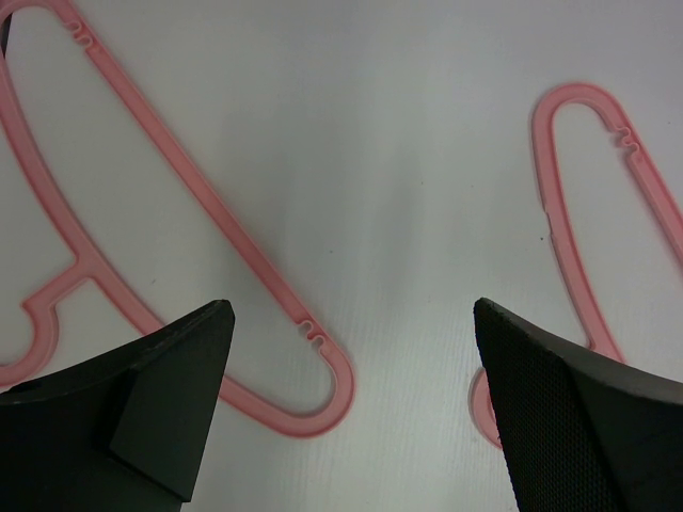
L/R offset from the fingertips to the pink hook at (91,266) (centimeters) = left 19.6
remaining end effector advance to the pink hook at (91,266) (centimeters) = 11.2
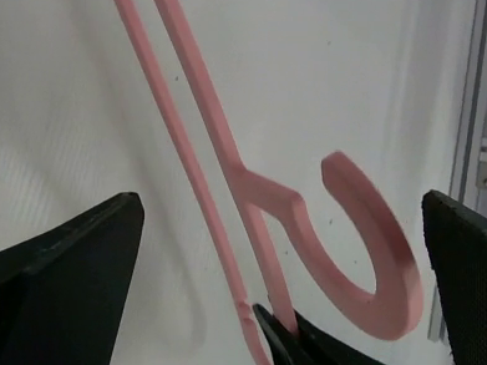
L/R offset from the fingertips to the pink hook at (387,314) (centimeters) = right 3.7
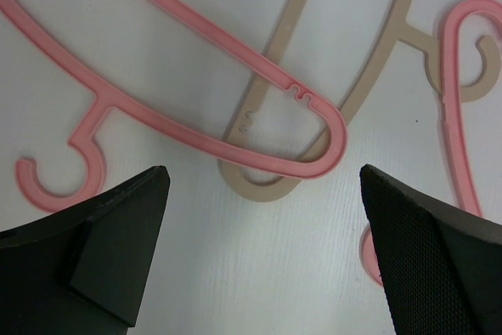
L/R offset from the fingertips to the pink hook at (489,8) (centimeters) = right 23.1
